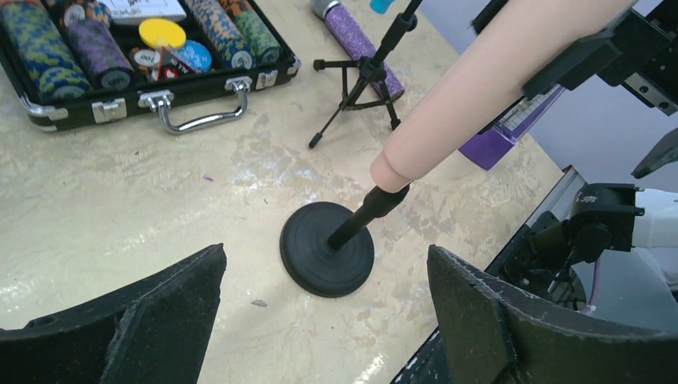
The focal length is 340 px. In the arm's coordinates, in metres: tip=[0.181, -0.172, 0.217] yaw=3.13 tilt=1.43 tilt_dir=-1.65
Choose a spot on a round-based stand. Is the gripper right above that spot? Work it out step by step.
Round-based stand: at (330, 272)
Going straight down, the gripper lands at: (239, 336)
Error right in the picture ≈ 0.081 m
Error up in the picture ≈ 0.068 m
Picture right, in the arm's axes = (cos(yaw), sin(yaw)) = (cos(3.13), sin(3.13)) = (-1.000, 0.012)
Picture up, in the arm's axes = (-sin(yaw), cos(yaw)) = (-0.012, -1.000)
Move = error right × picture right + error up × picture up = 0.081 × (-1.000, 0.012) + 0.068 × (-0.012, -1.000) = (-0.082, -0.067) m
New position = tip + move = (0.181, -0.172) + (-0.082, -0.067) = (0.099, -0.239) m
Length of the move = √((-0.082)² + (-0.067)²) = 0.106 m
Lined up (within 0.02 m)? 0.106 ≥ 0.02, so no
